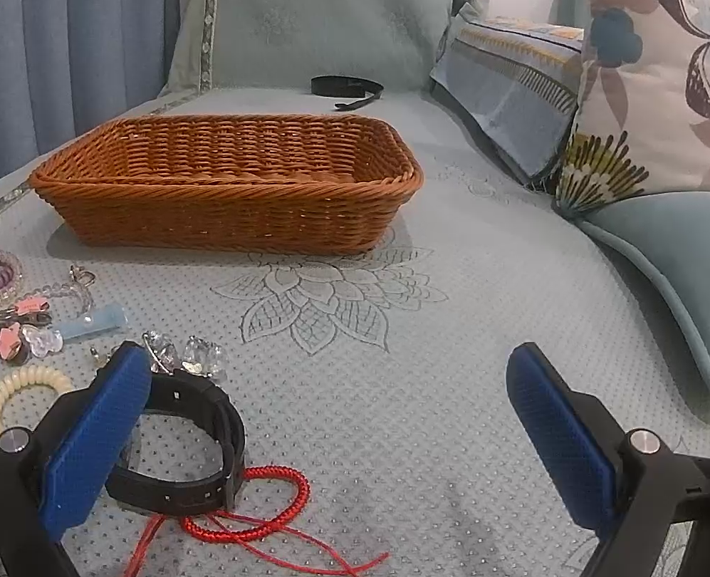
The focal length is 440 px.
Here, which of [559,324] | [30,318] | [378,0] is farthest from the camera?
[378,0]

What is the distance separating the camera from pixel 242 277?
28.5 cm

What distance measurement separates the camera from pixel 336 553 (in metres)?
0.143

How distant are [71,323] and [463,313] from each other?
0.244 meters

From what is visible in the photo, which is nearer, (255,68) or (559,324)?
(559,324)

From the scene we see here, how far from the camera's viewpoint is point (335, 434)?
0.190 meters

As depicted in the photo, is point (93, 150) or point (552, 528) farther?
point (93, 150)

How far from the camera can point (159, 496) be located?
138 millimetres

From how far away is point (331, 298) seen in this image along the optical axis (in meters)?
0.274

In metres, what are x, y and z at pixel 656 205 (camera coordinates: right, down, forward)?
(0.284, -0.067, 0.337)

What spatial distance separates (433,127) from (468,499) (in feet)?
2.281

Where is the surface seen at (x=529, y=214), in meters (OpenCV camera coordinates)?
(0.184, -0.074, 0.431)

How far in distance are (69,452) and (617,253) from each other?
0.449 meters

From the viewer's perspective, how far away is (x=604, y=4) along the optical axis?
327 mm

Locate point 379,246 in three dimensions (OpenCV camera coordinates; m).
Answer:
(0.019, -0.032, 0.334)

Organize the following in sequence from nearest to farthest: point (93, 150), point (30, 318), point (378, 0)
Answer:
point (30, 318) → point (93, 150) → point (378, 0)

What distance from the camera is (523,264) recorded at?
0.337 m

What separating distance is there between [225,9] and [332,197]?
3.535ft

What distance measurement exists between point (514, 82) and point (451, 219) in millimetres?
371

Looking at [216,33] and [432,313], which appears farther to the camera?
[216,33]

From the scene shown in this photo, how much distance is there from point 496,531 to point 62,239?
364 millimetres

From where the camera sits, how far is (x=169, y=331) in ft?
0.772

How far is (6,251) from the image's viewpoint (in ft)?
0.938
